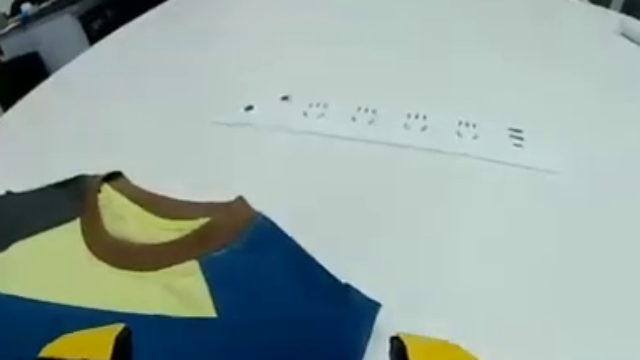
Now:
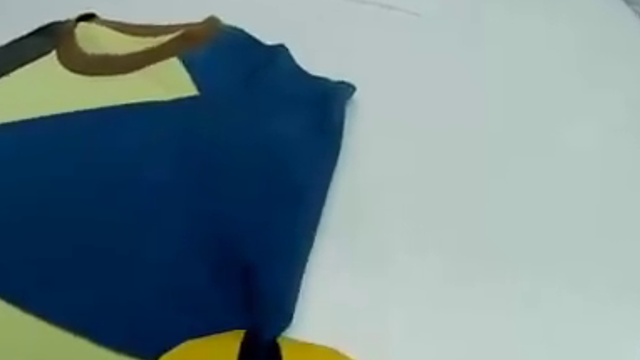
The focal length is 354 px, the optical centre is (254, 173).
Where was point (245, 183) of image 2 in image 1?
out of view
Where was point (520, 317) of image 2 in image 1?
out of view
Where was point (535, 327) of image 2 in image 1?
out of view
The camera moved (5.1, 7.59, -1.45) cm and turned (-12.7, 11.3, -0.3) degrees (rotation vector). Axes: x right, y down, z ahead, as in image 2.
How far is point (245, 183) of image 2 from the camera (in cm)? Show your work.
Same point in image 1: out of view, so can't triangulate
Depth ≈ 14.8 cm
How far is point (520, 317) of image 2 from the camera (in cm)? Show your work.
Same point in image 1: out of view, so can't triangulate
Depth ≈ 11.2 cm
